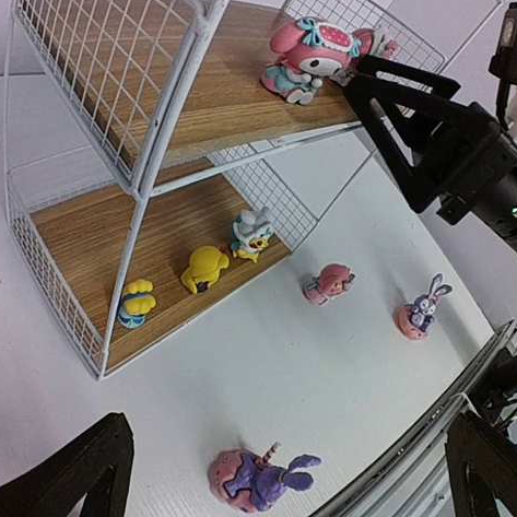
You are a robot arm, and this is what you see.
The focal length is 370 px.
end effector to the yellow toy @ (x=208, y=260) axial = 25.7 centimeters.
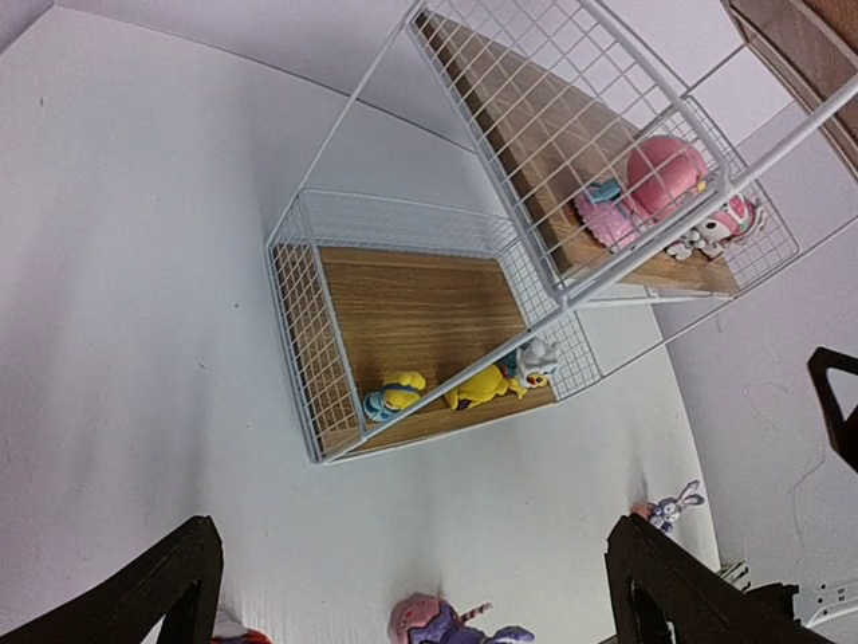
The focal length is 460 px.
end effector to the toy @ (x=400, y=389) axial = 21.1 centimeters.
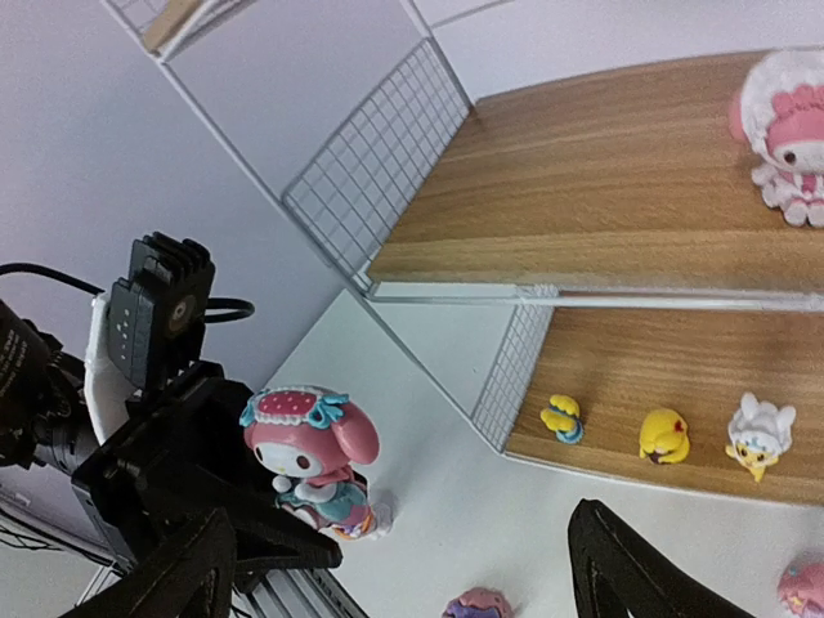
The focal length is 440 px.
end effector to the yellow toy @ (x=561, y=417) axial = 19.6 centimeters.
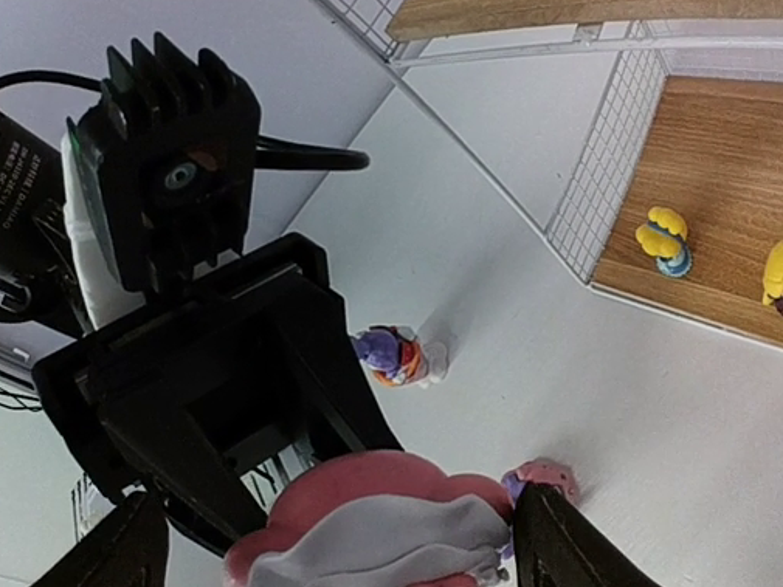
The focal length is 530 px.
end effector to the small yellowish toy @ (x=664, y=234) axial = 18.7 centimeters.
